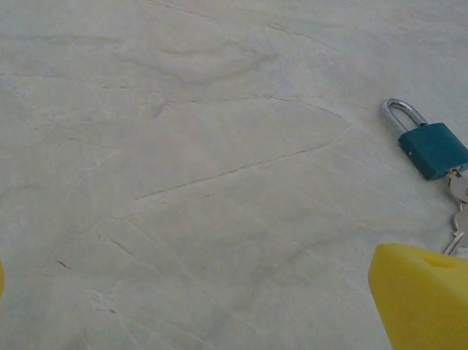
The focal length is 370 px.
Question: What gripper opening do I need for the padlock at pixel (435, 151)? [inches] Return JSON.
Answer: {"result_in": 0.9}

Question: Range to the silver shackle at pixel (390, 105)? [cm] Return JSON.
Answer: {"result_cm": 20.4}

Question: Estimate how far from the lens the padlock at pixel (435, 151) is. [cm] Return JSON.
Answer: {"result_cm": 17.3}

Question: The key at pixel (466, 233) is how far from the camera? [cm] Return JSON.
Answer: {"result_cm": 15.9}

